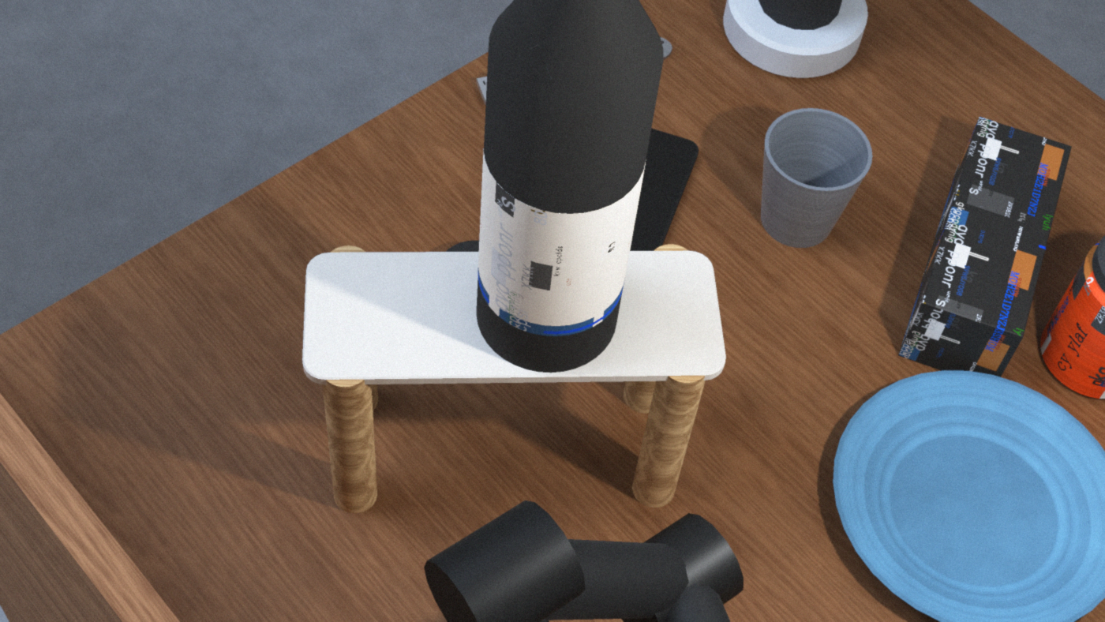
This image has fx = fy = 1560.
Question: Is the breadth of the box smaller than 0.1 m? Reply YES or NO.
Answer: YES.

